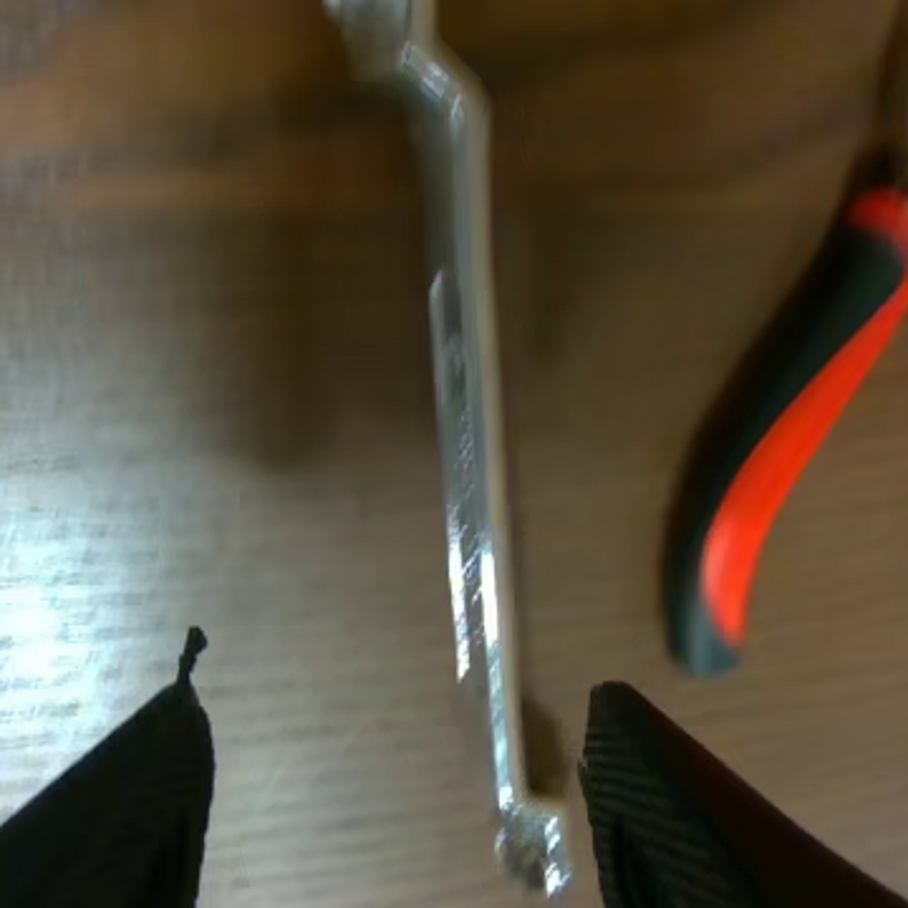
For a straight-on approach to the silver wrench, shift the end effector 0.1 cm right and 7.3 cm up.
In the gripper's forward direction, the gap from the tips to the silver wrench measures 5.3 cm.
